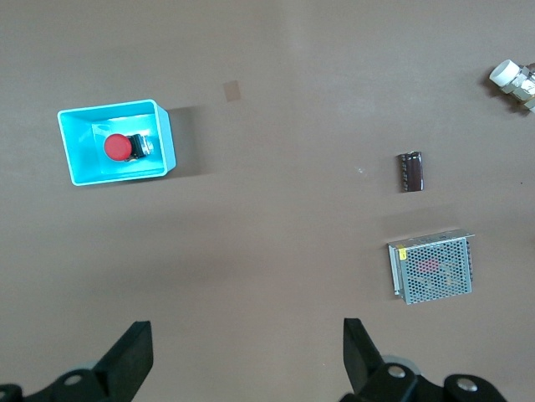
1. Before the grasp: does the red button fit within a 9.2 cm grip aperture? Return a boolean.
True
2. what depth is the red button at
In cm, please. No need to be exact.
Its depth is about 46 cm.
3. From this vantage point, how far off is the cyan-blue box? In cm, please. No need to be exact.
Roughly 51 cm.
